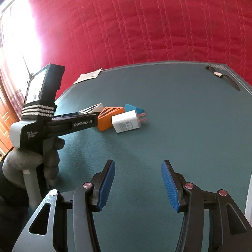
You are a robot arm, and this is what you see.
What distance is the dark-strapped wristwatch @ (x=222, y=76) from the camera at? 27.8 centimeters
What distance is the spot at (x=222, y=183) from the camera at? 10.2 centimeters
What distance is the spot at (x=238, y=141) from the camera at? 13.1 centimeters
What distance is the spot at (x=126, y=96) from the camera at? 31.4 centimeters
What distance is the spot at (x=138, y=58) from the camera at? 52.3 centimeters
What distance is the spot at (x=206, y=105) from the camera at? 21.1 centimeters
